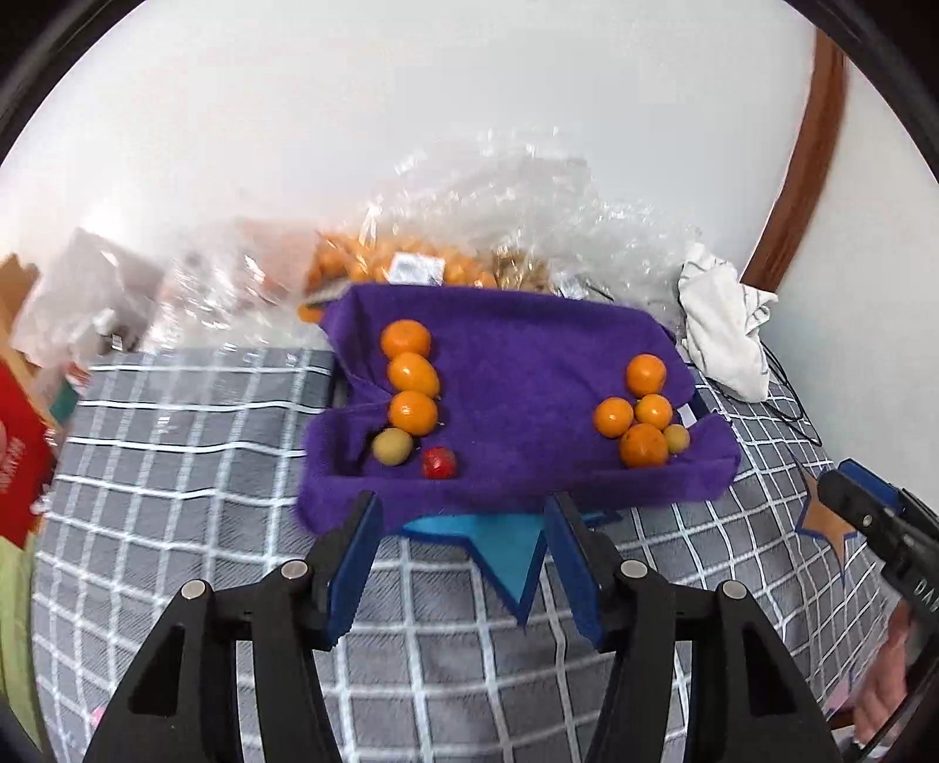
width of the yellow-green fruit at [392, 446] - 0.026 metres
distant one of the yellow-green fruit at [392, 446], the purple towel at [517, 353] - the purple towel
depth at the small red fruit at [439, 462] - 0.228 metres
